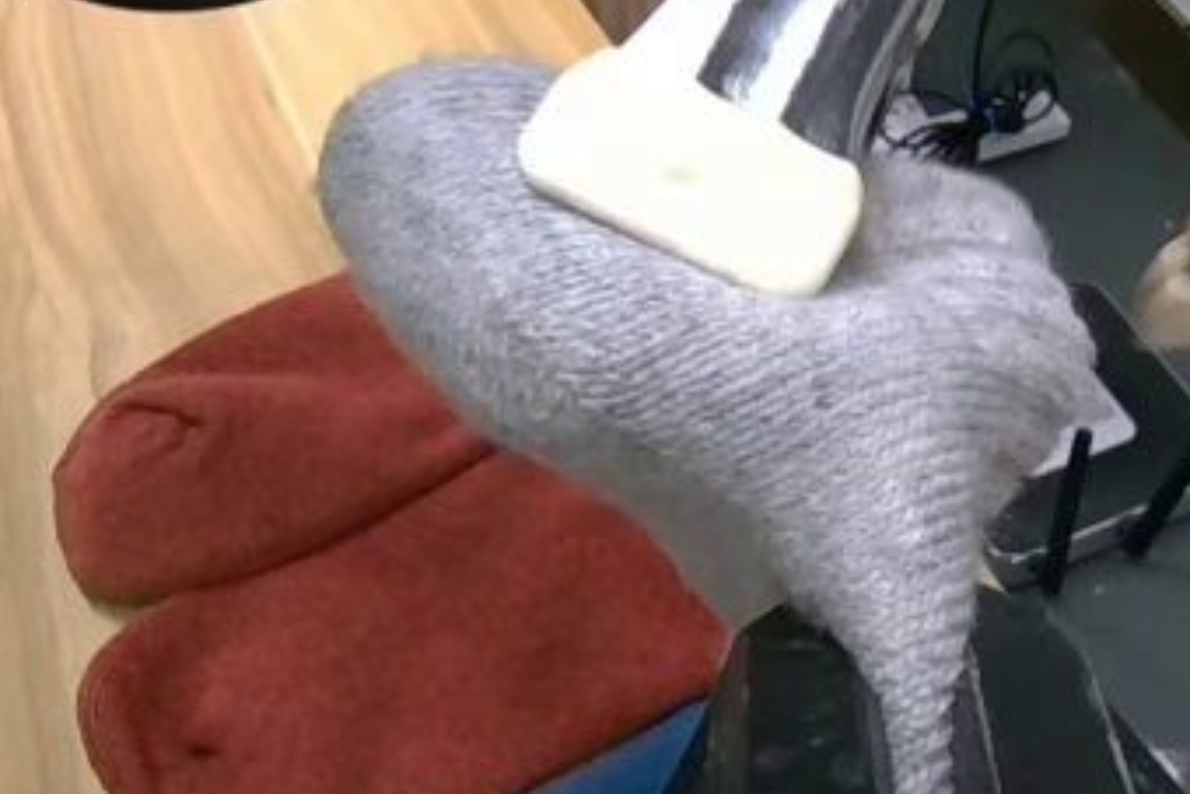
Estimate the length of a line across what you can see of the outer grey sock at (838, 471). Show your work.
Physical size ~ 3.5 cm
Edge pixels: (689, 577), (1069, 308)
Size in pixels = sqrt((1069 - 689)**2 + (577 - 308)**2) = 466 px
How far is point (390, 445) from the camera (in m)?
0.33
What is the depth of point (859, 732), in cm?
7.2
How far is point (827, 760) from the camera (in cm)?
7.0
